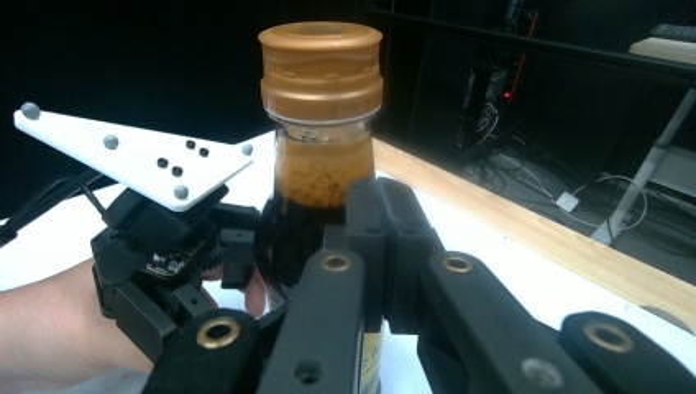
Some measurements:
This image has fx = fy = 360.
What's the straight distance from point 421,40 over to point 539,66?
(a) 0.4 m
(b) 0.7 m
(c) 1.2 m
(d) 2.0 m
b
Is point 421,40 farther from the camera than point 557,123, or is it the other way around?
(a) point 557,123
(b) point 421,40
a
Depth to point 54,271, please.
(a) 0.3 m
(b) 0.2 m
a
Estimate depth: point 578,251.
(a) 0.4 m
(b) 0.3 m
a
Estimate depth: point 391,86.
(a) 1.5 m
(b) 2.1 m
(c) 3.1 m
a
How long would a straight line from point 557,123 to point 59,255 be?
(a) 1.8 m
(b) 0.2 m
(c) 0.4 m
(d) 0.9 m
a
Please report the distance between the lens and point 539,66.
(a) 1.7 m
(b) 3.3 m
a
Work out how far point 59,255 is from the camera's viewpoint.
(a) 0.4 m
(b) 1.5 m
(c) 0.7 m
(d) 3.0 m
a
